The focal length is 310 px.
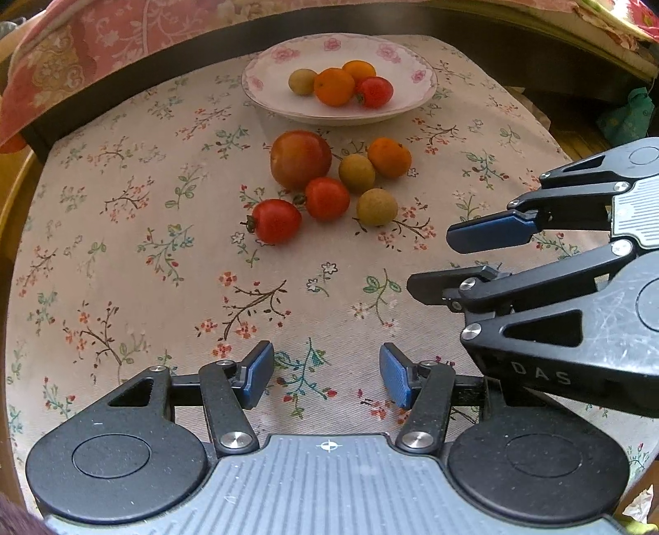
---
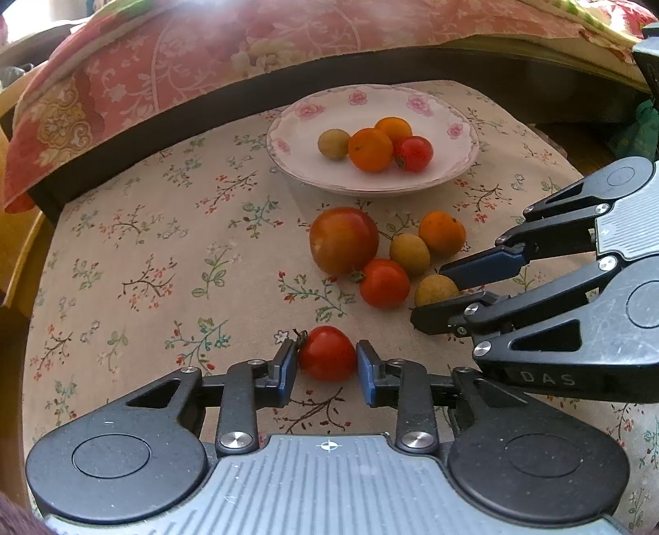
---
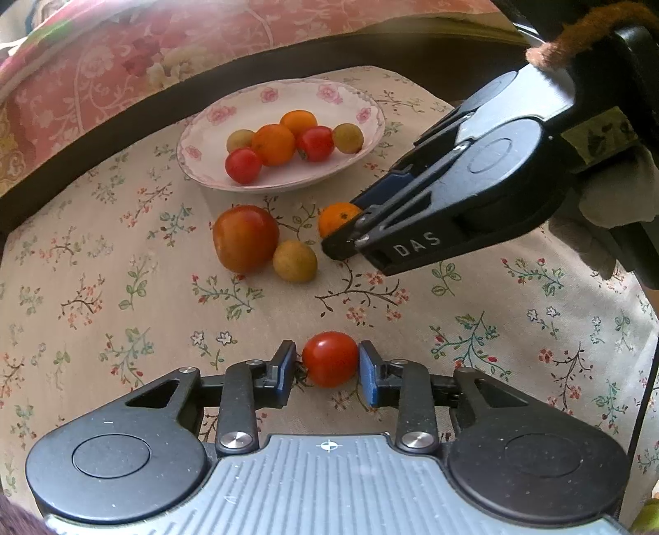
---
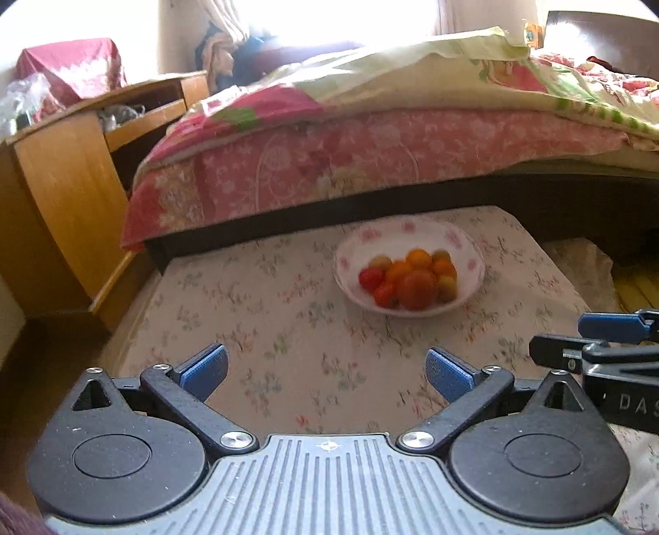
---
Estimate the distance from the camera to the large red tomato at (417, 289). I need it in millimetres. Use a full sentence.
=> The photo places the large red tomato at (417, 289) at a depth of 295 millimetres.
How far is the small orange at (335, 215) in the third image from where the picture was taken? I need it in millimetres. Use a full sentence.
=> Looking through the camera, the small orange at (335, 215) in the third image is about 192 millimetres away.
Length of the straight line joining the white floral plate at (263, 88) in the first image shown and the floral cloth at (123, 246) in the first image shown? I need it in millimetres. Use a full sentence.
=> As the crow flies, the white floral plate at (263, 88) in the first image shown to the floral cloth at (123, 246) in the first image shown is 193 millimetres.
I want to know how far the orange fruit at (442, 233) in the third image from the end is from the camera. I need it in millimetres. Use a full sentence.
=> Along the camera's viewing axis, the orange fruit at (442, 233) in the third image from the end is 183 millimetres out.
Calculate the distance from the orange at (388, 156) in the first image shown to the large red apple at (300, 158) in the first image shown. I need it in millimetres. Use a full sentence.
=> The segment joining the orange at (388, 156) in the first image shown and the large red apple at (300, 158) in the first image shown has a length of 62 millimetres.
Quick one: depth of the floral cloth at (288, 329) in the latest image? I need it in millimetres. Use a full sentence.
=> The camera is separated from the floral cloth at (288, 329) in the latest image by 348 millimetres.
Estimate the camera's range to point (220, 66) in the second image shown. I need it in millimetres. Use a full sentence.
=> Point (220, 66) in the second image shown sits 270 millimetres from the camera.
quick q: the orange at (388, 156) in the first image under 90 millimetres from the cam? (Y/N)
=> N.
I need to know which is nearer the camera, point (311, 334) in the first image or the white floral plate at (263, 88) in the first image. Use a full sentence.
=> Of the two, point (311, 334) in the first image and the white floral plate at (263, 88) in the first image, the one nearest the camera is point (311, 334) in the first image.
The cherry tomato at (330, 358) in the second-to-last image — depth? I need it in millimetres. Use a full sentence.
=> Relative to the camera, the cherry tomato at (330, 358) in the second-to-last image sits at a depth of 144 millimetres.
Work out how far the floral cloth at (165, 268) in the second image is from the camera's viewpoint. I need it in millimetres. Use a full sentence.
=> The photo places the floral cloth at (165, 268) in the second image at a depth of 216 millimetres.
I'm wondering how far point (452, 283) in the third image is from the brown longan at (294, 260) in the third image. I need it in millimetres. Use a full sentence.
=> The segment joining the brown longan at (294, 260) in the third image and point (452, 283) in the third image has a length of 104 millimetres.
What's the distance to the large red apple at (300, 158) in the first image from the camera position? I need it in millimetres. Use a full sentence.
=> The distance from the camera to the large red apple at (300, 158) in the first image is 191 millimetres.
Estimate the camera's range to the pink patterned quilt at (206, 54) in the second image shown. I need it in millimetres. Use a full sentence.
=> Looking through the camera, the pink patterned quilt at (206, 54) in the second image shown is about 255 millimetres away.
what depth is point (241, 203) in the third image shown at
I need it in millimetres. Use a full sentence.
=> Judging by eye, point (241, 203) in the third image shown is 237 millimetres from the camera.
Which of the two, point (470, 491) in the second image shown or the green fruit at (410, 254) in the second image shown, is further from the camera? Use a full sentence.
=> Ranking point (470, 491) in the second image shown and the green fruit at (410, 254) in the second image shown by depth, the farther comes out as the green fruit at (410, 254) in the second image shown.
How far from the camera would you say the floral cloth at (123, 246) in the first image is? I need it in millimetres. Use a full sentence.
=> Along the camera's viewing axis, the floral cloth at (123, 246) in the first image is 198 millimetres out.
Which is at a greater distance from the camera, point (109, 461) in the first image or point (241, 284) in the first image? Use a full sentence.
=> Of the pair point (109, 461) in the first image and point (241, 284) in the first image, the one farther out is point (241, 284) in the first image.
